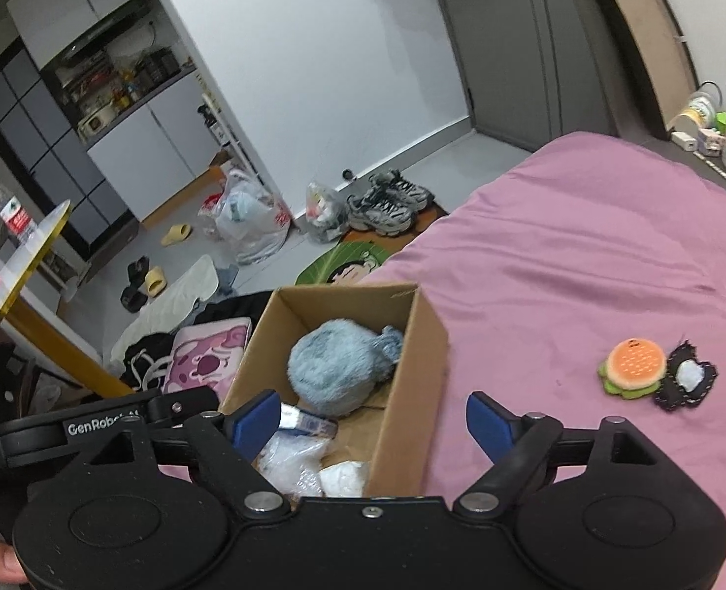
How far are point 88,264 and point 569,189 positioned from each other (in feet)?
10.012

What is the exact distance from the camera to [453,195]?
4.033 ft

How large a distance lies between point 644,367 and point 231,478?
30.6 cm

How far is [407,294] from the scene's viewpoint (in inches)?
11.72

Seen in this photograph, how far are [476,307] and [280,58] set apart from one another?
3.492 ft

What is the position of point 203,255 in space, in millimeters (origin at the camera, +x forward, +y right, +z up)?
(1560, -725, 184)

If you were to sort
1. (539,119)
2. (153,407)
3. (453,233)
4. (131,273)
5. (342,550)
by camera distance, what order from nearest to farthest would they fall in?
(342,550), (153,407), (453,233), (539,119), (131,273)

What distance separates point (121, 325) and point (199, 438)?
71.76 inches

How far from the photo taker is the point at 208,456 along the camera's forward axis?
0.226 feet

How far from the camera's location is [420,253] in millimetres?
433

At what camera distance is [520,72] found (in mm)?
1038

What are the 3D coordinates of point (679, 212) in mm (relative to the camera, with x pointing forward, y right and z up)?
(317, 388, 107)

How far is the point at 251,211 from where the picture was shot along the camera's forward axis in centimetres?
120.7

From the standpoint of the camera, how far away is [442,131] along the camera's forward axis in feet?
4.663

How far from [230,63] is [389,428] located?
1.146 m

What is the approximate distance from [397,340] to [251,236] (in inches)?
42.59

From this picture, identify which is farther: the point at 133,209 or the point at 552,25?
the point at 133,209

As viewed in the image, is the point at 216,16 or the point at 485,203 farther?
the point at 216,16

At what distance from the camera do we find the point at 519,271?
0.365 meters

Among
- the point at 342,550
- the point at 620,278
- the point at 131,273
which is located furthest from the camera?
the point at 131,273

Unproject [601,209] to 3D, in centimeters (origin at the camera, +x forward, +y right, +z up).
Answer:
(36.7, 28.6, 10.6)

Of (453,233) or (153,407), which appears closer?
(153,407)

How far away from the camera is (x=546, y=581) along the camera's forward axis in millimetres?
34
